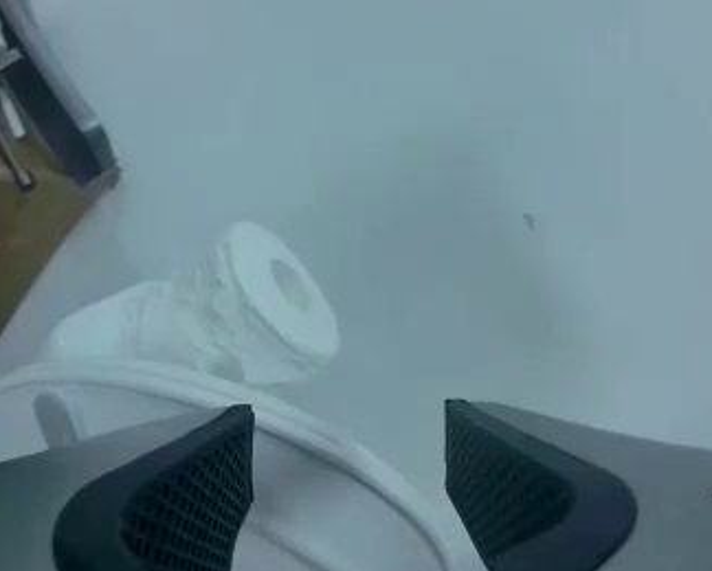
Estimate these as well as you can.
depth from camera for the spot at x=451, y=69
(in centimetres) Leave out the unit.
34.9
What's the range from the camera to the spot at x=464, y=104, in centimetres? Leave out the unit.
36.1
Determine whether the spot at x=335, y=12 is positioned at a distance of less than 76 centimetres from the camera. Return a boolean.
true
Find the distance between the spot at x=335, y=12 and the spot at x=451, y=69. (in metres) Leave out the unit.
0.165
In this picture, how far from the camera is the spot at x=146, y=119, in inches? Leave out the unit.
14.3
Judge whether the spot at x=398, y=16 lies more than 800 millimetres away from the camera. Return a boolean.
false
